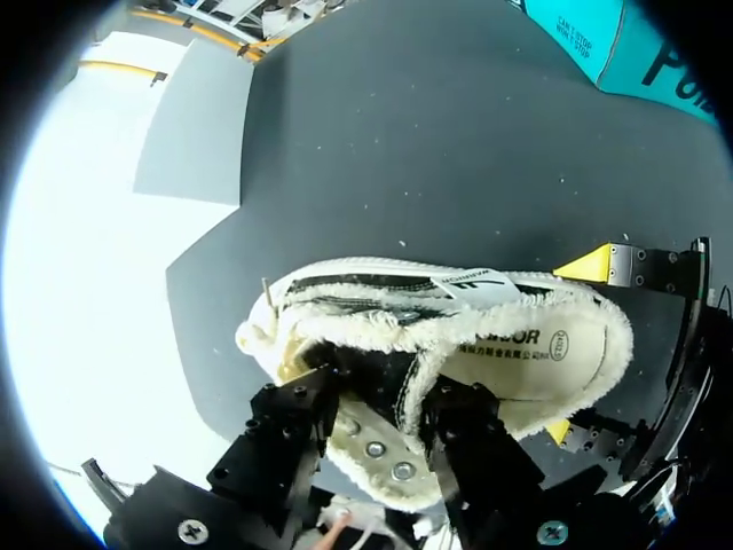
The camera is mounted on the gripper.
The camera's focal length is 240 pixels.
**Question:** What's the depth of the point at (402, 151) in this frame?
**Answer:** About 16.2 centimetres

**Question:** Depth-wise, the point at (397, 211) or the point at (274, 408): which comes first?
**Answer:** The point at (274, 408)

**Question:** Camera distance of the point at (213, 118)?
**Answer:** About 20.1 centimetres

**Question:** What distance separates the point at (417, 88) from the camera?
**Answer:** About 15.1 centimetres

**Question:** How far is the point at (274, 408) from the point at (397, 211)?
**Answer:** About 14.5 centimetres

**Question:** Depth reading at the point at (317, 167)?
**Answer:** About 19.7 centimetres

